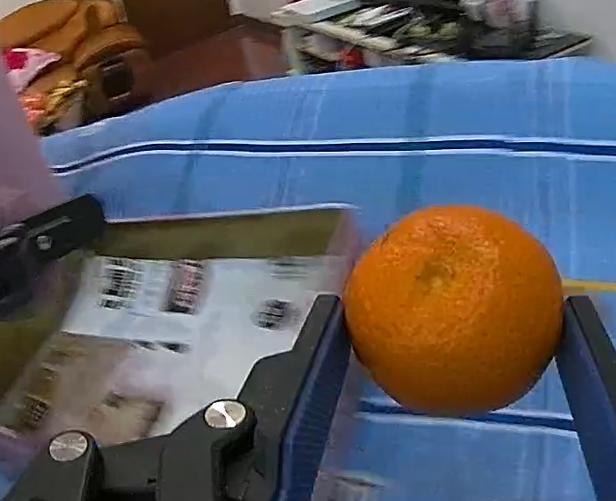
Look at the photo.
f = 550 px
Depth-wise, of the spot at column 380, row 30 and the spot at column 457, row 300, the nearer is the spot at column 457, row 300.
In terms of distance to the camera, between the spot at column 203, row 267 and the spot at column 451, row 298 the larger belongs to the spot at column 203, row 267.
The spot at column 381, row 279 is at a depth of 4.4 inches.
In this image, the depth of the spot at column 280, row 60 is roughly 128.4 inches.
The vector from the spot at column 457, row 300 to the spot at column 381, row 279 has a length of 0.7 inches.
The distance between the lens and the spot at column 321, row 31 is 77.0 inches.
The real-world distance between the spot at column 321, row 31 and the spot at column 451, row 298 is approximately 79.9 inches.
